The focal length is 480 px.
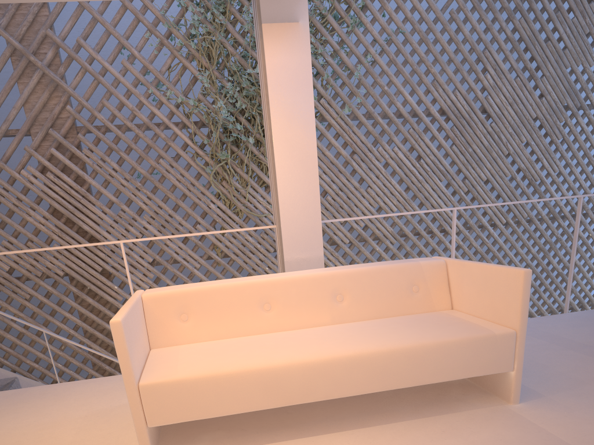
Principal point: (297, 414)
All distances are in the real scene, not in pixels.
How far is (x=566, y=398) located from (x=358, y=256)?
2.51 meters

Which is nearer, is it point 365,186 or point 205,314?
point 205,314

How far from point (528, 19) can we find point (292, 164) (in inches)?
114

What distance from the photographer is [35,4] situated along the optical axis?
251 centimetres

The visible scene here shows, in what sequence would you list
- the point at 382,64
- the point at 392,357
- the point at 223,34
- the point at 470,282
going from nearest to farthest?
the point at 392,357 < the point at 470,282 < the point at 223,34 < the point at 382,64

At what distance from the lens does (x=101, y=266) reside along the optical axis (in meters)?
2.98

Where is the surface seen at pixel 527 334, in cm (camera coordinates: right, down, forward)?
(91, -31, 188)

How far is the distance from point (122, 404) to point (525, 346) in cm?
143

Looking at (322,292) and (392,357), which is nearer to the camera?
(392,357)

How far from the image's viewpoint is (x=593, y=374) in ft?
4.67

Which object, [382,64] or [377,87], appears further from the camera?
[377,87]

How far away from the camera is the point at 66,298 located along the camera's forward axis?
9.77 feet

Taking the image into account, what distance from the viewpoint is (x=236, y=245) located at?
318cm

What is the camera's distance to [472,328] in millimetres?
1221

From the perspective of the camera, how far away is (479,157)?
11.4 feet

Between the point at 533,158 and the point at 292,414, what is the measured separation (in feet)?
15.9

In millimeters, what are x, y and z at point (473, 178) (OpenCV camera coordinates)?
(1293, -1731, 3505)

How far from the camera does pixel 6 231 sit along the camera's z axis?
411 cm

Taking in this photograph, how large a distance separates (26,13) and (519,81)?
3.12 meters

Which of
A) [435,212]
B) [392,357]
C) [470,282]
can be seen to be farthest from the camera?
[435,212]

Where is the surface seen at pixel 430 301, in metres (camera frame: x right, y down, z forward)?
(0.41, -0.35, 1.48)

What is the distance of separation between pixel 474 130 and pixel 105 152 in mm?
2500

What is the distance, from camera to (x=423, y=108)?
4.39m
